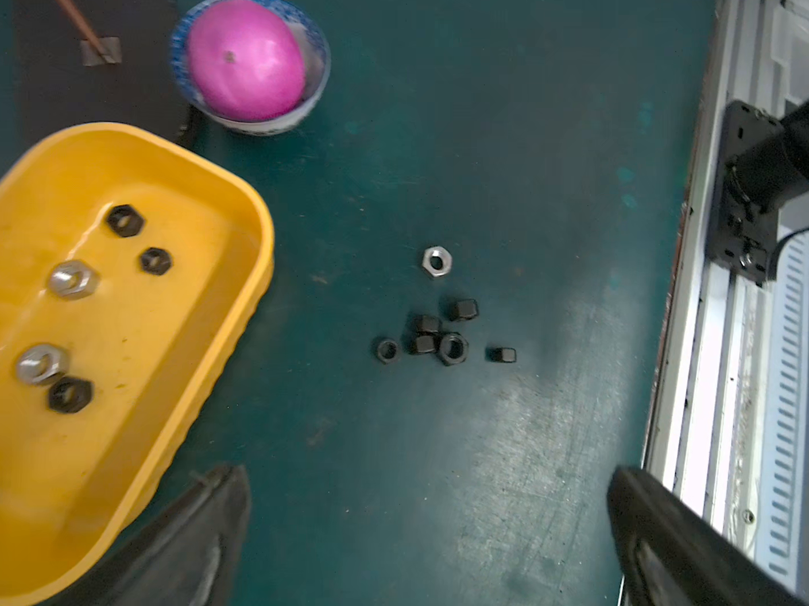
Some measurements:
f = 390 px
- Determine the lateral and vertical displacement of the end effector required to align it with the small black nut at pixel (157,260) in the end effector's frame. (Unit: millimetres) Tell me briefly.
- The gripper should go 207 millimetres left and 38 millimetres down.
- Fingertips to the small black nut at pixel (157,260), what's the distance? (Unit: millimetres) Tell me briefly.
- My estimate: 293 millimetres.
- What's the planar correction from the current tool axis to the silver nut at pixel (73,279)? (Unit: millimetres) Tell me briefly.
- Move the gripper 257 millimetres left and 43 millimetres down.
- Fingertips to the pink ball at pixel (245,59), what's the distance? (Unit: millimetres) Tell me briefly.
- My estimate: 288 millimetres.
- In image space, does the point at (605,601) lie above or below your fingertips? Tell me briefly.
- The point at (605,601) appears below the fingertips in the picture.
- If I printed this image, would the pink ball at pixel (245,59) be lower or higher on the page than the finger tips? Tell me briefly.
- In the image, the pink ball at pixel (245,59) appears higher than the finger tips.
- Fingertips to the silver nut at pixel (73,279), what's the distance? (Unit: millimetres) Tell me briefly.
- My estimate: 319 millimetres.
